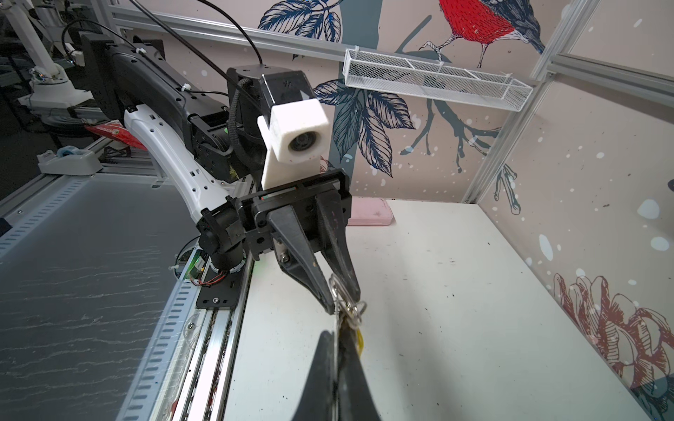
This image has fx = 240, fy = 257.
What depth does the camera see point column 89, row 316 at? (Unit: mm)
Approximately 402 millimeters.
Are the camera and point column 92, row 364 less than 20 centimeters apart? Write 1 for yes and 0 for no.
0
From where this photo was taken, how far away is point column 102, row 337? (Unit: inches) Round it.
Approximately 15 inches.
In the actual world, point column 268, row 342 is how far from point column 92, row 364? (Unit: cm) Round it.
Approximately 25 centimeters.
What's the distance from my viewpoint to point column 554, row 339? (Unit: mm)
Approximately 490 millimeters.
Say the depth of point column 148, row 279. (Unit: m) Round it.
Approximately 0.46 meters.
